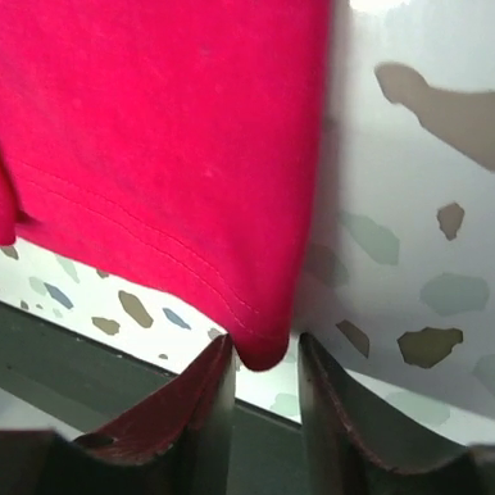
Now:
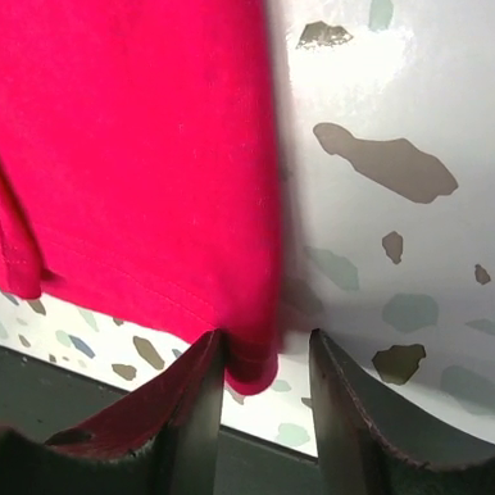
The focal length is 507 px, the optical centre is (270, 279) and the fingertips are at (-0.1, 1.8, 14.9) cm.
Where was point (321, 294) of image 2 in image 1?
[350, 265]
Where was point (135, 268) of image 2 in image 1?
[129, 219]
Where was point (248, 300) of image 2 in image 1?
[265, 270]
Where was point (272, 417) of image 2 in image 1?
[270, 386]
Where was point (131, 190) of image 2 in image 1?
[131, 127]
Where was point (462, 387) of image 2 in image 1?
out of view
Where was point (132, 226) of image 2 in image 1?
[129, 170]
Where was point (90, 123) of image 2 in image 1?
[83, 39]
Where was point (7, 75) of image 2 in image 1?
out of view
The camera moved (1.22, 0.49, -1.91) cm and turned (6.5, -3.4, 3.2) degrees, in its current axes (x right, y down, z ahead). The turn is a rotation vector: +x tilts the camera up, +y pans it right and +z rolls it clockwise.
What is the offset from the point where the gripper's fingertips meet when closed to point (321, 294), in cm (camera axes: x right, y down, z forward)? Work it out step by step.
Match in image 1: (350, 265)
Lens distortion: small
Without the rotation = (350, 265) rotated by (-6.5, 3.4, -3.2) degrees = (382, 317)
Shift in x = 382 - 321 = 61 px
Pixels from centre = 382 - 270 = 112 px
Depth = (focal length * move right - pixels from centre * move ahead) / shift = (507 * 1.22 - 112 * (-1.91)) / 61 = (618.54 - (-213.92)) / 61 = 832.46 / 61 = 13.6 cm
Right of the camera = (x - centre x) * depth / focal length = (321 - 270) * 13.6 / 507 = 1.4 cm
Down from the camera = (y - centre y) * depth / focal length = (294 - 279) * 13.6 / 507 = 0.4 cm
From the fingertips = (right, down, depth) - fingertips = (1.4, 0.4, 13.6) - (-0.1, 1.8, 14.9) = (1.5, -1.4, -1.3) cm
Between the fingers? no
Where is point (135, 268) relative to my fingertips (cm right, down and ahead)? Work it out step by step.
Match in image 1: (129, 219)
Lens distortion: small
Without the rotation = (129, 219) rotated by (-6.5, 3.4, -3.2) degrees = (160, 284)
Shift in x = 160 - 135 = 25 px
Pixels from centre = 160 - 270 = -110 px
Depth = (focal length * move right - pixels from centre * move ahead) / shift = (507 * 1.22 - (-110) * (-1.91)) / 25 = (618.54 - 210.1) / 25 = 408.44 / 25 = 16.3 cm
Right of the camera = (x - centre x) * depth / focal length = (135 - 270) * 16.3 / 507 = -4.3 cm
Down from the camera = (y - centre y) * depth / focal length = (268 - 279) * 16.3 / 507 = -0.4 cm
From the fingertips = (right, down, depth) - fingertips = (-4.3, -0.4, 16.3) - (-0.1, 1.8, 14.9) = (-4.2, -2.2, 1.4) cm
Between the fingers? no
